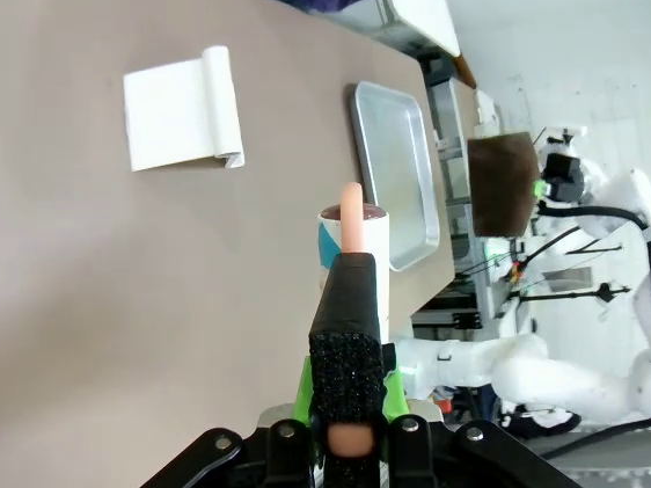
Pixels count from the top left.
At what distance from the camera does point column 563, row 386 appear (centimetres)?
69.9 centimeters

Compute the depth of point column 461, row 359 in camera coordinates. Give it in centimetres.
92.4 centimeters

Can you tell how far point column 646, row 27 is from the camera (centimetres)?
239.1 centimeters

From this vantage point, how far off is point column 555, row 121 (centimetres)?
313.8 centimeters

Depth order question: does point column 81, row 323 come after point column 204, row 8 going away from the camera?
no

